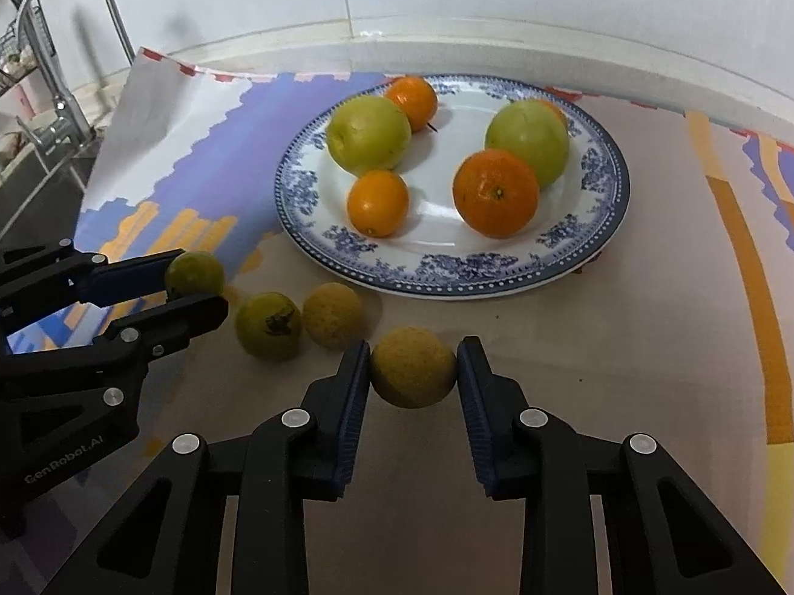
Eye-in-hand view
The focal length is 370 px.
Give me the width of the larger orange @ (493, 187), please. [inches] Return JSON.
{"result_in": 1.6}
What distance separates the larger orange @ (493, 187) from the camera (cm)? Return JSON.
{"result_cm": 16.2}
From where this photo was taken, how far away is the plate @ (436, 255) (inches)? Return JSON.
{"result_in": 6.8}
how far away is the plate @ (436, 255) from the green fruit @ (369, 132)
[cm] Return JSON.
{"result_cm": 7.9}
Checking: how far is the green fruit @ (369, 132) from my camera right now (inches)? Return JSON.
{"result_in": 7.7}
